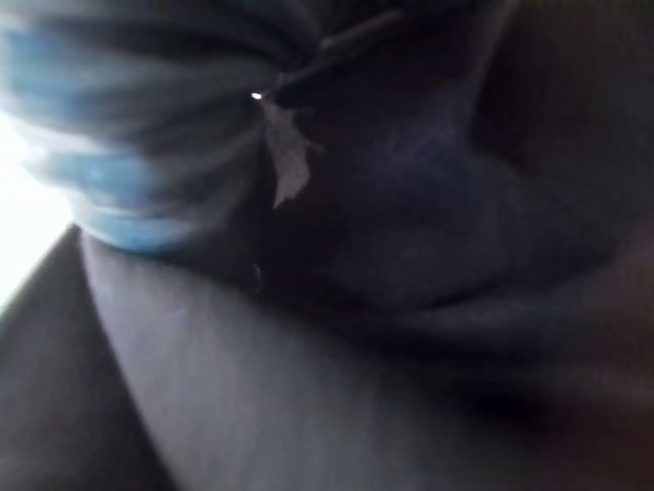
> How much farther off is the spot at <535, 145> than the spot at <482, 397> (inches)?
1.2 inches.
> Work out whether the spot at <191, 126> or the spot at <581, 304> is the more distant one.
The spot at <581, 304>.
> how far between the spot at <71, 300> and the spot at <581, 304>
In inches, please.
4.7 inches.
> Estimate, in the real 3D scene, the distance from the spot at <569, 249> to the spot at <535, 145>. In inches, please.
1.2 inches.
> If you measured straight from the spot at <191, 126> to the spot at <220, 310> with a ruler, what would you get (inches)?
1.4 inches.
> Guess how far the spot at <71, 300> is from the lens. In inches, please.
2.9 inches.
